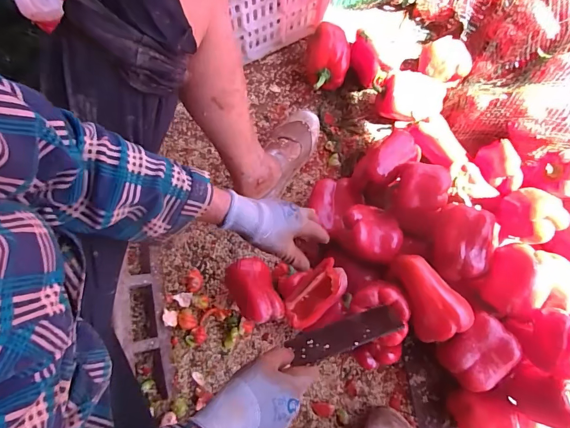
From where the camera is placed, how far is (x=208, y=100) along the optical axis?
48.0 centimetres

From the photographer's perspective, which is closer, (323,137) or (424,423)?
(424,423)

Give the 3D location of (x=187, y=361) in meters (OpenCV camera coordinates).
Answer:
(-0.175, 0.265, 0.662)

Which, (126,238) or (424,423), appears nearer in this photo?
(126,238)

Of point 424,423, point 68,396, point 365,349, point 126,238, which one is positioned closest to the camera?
point 68,396

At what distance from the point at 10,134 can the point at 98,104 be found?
0.149m

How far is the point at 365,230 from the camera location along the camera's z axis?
601mm

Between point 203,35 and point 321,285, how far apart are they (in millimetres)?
397

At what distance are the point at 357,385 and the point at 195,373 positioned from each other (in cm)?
29.1

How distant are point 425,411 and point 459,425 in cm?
5.4

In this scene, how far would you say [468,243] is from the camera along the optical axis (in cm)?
55.3

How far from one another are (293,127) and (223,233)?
9.71 inches

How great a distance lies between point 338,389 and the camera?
65.8 centimetres

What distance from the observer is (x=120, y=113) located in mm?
399

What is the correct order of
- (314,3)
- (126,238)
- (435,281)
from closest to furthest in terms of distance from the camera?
(126,238)
(435,281)
(314,3)

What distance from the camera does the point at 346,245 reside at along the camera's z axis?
0.630 meters

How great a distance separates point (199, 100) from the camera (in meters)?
0.478

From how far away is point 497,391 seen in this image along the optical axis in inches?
23.18

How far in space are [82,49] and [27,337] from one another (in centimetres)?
26.6

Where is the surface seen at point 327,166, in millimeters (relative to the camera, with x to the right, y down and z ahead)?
(85, -96, 750)

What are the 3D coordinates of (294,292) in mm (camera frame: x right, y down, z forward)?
(16, 132, 619)

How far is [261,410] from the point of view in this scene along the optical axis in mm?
392

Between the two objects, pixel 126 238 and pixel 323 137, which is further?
pixel 323 137
